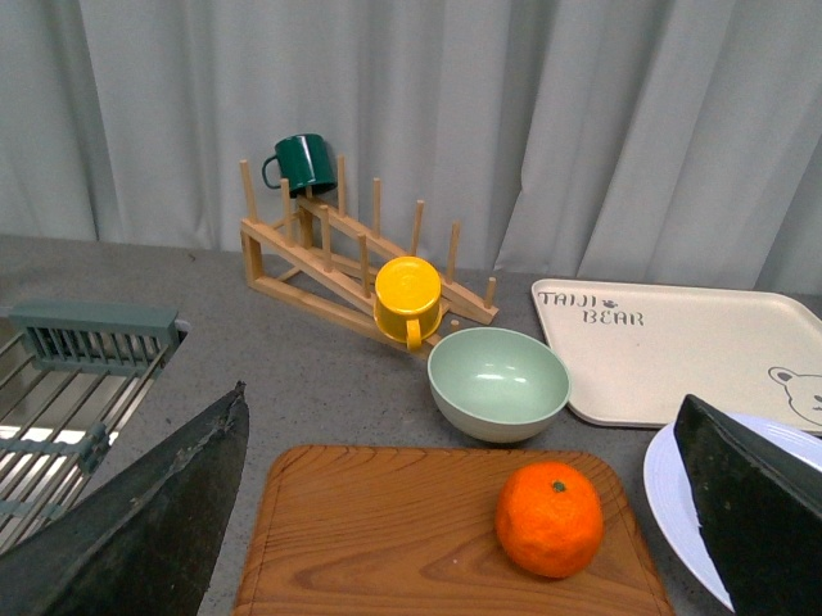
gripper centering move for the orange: Right: 83 millimeters, down: 226 millimeters
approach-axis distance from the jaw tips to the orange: 146 millimeters
